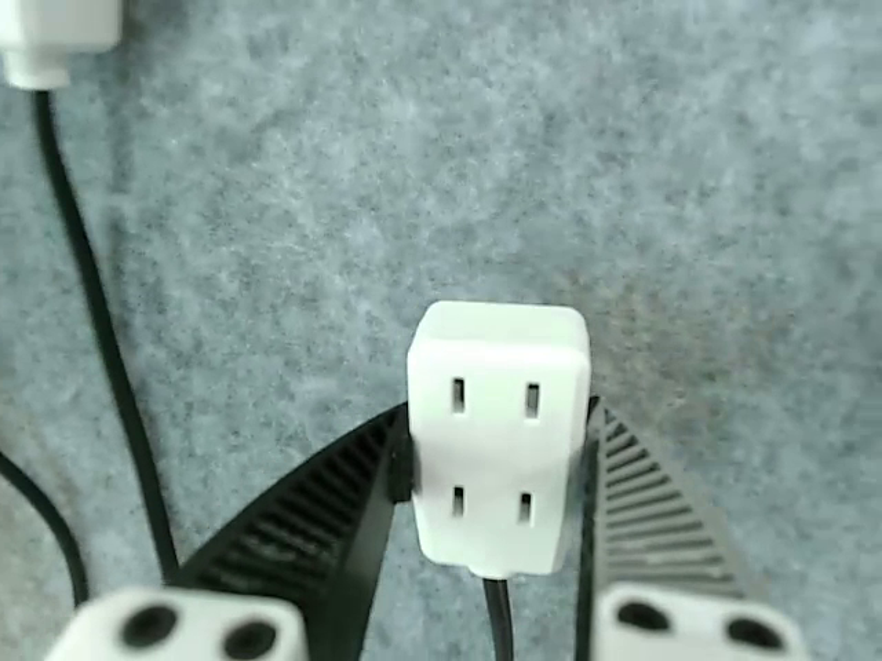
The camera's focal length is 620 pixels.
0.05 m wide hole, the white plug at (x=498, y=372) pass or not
yep
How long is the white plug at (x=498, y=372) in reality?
Physically, the white plug at (x=498, y=372) is about 0.054 m in length.
